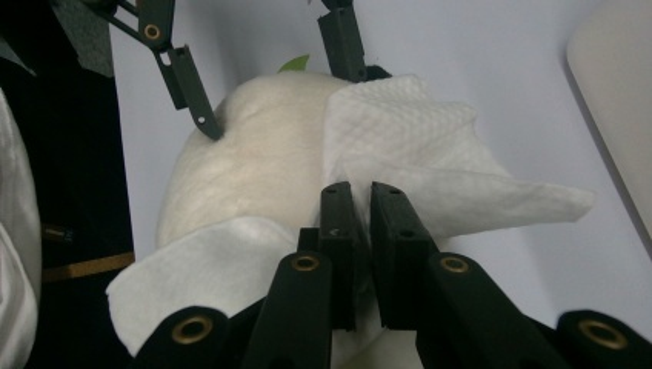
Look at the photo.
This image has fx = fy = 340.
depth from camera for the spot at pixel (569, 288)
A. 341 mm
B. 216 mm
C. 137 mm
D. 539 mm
B
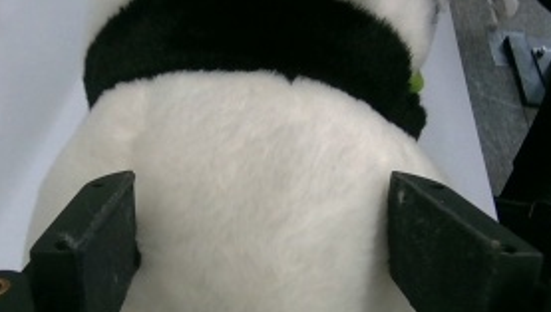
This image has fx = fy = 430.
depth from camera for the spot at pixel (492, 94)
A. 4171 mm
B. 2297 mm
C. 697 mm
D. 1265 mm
D
